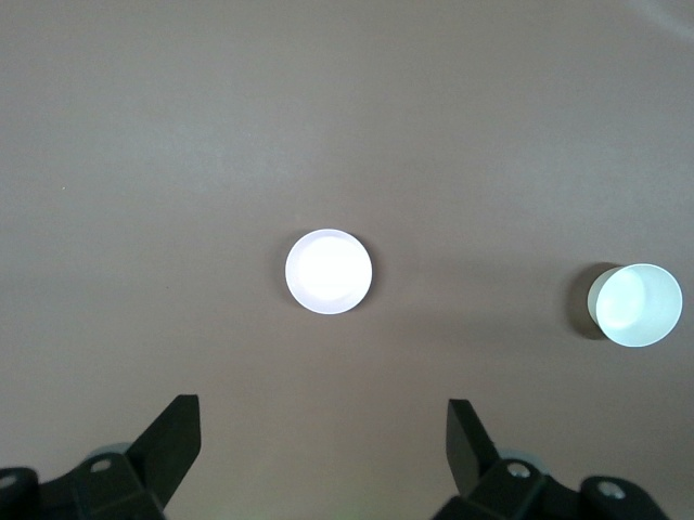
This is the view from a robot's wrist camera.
How far away does the spot at pixel (342, 157) sit from the point where this was shot (mm)? Format: JSON -> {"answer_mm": 604}
From this vantage point, how far off is the spot at pixel (505, 40) (mm)? Format: JSON -> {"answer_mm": 578}
How much distance separates the camera from the spot at pixel (42, 386) (mm)? Format: JSON -> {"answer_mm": 658}
How far is the spot at pixel (123, 191) from me, looking through this camera (mm)? Format: JSON -> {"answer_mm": 615}
Q: distance between the spot at pixel (215, 346) and the spot at pixel (664, 454) (mm)? Format: JSON -> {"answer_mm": 720}
What's the z-distance of the spot at pixel (215, 346) from the camera (mm)? Format: JSON -> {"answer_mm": 645}
